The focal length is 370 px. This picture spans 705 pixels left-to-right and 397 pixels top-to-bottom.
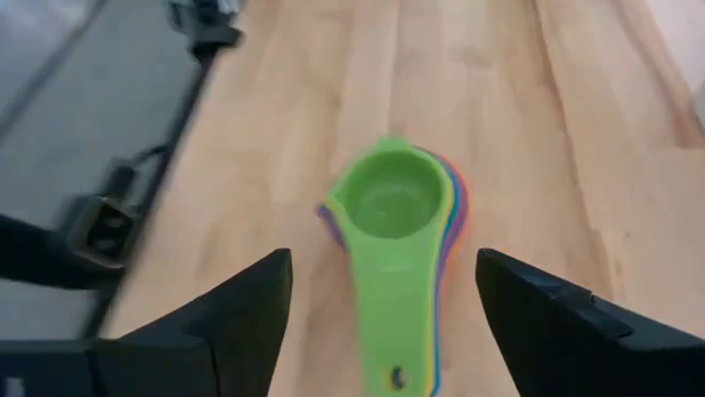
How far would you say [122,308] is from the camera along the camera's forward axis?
10.78 inches

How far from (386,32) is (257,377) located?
37.8cm

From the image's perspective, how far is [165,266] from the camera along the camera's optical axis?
287 millimetres

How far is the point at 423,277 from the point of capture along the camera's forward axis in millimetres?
186

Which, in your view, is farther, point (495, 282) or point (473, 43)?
point (473, 43)

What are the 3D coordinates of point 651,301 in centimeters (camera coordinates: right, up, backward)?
(18.2, -6.3, -22.0)

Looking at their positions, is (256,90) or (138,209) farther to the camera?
(256,90)

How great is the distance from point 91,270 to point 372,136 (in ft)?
0.792

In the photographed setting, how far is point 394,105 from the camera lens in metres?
0.332

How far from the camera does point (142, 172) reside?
1.079ft

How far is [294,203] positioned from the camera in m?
0.297

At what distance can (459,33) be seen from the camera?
0.365 m

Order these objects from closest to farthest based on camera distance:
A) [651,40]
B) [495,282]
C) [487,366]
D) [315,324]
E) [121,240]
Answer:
[495,282], [487,366], [315,324], [121,240], [651,40]

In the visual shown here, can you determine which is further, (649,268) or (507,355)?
(649,268)

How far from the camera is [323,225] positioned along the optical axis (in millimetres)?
282

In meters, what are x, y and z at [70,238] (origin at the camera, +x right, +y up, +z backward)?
(-0.195, -0.028, -0.254)

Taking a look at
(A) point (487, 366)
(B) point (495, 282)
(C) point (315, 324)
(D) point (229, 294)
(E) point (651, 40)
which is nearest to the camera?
(D) point (229, 294)

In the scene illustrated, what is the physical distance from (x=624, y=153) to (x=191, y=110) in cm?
38.6

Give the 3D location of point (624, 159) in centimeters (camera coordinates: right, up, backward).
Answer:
(20.0, 2.9, -26.7)

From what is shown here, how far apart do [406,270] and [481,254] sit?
0.088m

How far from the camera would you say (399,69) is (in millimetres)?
354

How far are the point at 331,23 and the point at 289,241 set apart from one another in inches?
10.33

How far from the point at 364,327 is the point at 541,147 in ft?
0.662
